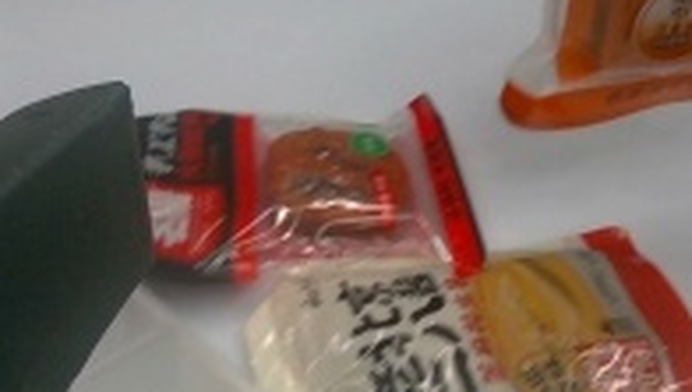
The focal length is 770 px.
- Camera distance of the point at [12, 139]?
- ~0.081 meters
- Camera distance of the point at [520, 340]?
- ~0.264 meters
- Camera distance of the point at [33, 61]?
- ~0.395 meters
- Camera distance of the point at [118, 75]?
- ~0.391 meters
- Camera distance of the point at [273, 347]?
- ~0.265 meters
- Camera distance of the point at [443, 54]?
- ~0.439 meters
